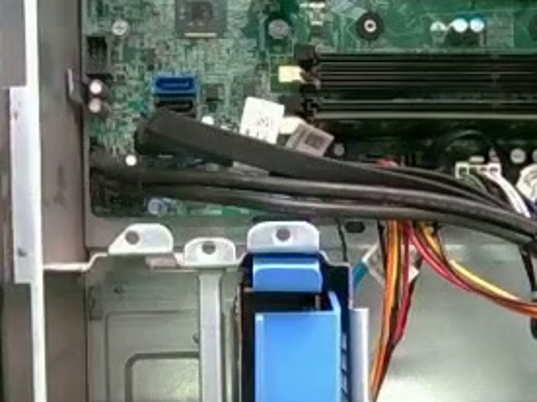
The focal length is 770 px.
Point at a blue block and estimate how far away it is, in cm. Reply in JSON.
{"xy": [296, 342], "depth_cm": 18.6}
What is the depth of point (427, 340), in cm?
34.6
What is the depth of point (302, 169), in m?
0.256
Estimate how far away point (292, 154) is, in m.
0.255
